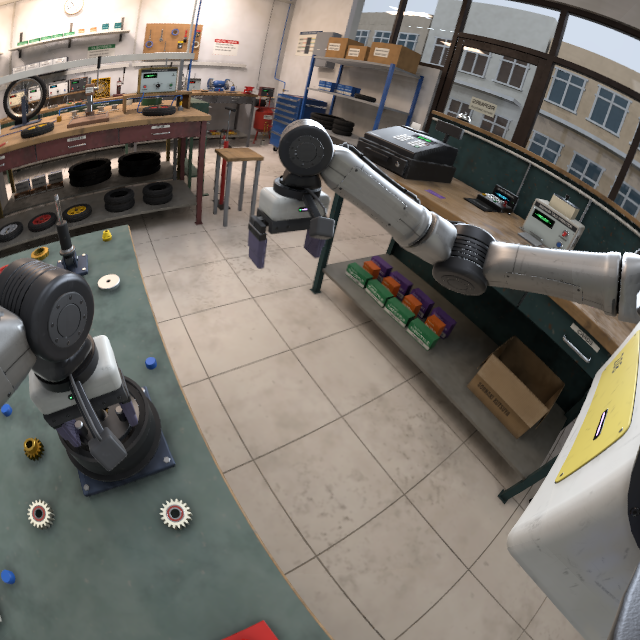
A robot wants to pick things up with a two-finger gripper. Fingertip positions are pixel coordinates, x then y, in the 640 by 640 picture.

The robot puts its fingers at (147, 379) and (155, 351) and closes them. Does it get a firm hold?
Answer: Yes

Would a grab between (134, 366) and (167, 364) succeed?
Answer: Yes

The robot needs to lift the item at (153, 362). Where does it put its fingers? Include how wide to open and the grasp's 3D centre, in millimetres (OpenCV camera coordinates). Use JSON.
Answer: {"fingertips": [[139, 368], [162, 361]], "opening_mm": 42, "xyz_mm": [-278, 74, 478]}

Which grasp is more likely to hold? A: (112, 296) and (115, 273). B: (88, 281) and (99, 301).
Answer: A

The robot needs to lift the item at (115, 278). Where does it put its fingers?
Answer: [[94, 290], [124, 281]]

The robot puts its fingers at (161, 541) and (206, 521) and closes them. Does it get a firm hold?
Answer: No

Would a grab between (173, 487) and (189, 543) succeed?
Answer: Yes

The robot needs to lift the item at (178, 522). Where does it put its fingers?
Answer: [[158, 529], [194, 501]]

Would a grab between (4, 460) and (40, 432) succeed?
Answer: No

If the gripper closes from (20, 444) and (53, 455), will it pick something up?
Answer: Yes

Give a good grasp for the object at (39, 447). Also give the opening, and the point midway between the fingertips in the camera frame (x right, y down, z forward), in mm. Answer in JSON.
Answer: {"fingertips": [[15, 453], [56, 447]], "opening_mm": 79, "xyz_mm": [-408, 187, 307]}

